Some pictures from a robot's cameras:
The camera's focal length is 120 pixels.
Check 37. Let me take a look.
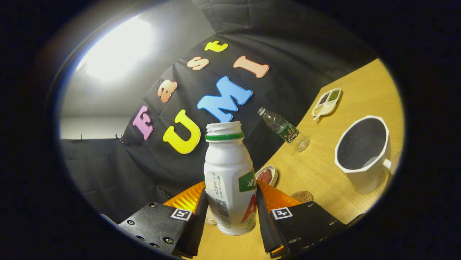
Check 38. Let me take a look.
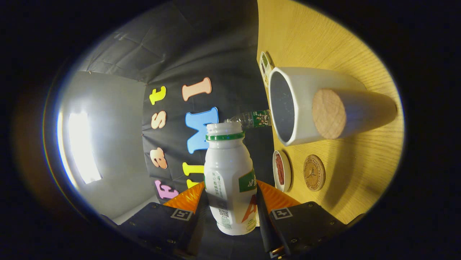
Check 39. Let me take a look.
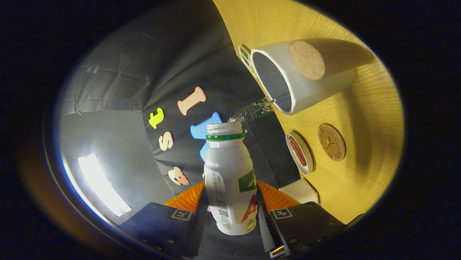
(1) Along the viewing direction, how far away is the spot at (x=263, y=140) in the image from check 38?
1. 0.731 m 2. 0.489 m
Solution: 1.
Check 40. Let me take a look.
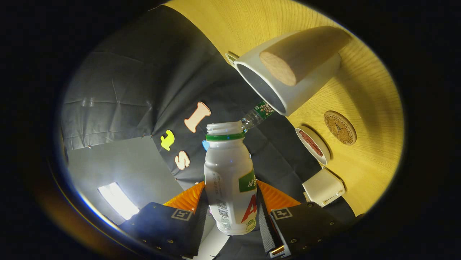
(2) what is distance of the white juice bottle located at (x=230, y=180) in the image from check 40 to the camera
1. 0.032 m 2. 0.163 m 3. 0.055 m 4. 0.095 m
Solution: 4.
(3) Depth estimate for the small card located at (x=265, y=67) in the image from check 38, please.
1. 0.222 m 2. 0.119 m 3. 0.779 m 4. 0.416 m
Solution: 4.
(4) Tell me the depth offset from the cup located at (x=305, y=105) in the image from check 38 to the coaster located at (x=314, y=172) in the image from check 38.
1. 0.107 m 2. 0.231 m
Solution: 1.
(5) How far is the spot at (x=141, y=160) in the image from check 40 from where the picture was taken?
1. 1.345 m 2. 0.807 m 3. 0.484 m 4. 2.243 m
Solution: 1.
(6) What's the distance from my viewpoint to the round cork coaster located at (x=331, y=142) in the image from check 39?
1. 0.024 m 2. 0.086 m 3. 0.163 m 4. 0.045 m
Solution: 3.
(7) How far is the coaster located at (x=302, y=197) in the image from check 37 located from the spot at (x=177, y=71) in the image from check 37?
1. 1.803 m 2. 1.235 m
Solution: 2.
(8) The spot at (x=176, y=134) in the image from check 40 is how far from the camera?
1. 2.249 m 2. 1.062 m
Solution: 2.
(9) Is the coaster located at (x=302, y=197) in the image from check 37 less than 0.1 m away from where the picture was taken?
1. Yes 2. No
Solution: 2.
